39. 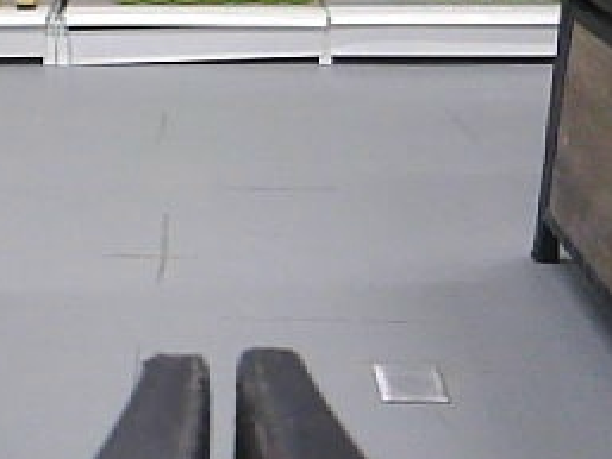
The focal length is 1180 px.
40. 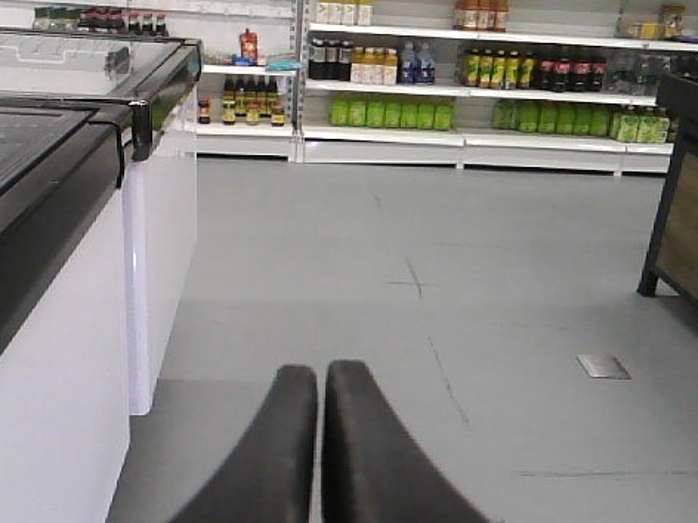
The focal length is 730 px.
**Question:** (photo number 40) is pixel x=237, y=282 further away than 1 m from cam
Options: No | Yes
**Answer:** Yes

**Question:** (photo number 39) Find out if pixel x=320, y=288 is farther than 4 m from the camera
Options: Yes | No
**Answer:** No

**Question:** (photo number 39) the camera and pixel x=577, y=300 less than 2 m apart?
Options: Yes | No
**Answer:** No

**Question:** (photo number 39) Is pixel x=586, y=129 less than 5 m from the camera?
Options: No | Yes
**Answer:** Yes

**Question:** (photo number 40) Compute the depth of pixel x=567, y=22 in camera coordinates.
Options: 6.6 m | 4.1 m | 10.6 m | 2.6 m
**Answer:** 4.1 m

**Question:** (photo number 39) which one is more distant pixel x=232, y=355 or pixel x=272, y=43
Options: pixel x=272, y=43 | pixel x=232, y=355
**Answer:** pixel x=272, y=43

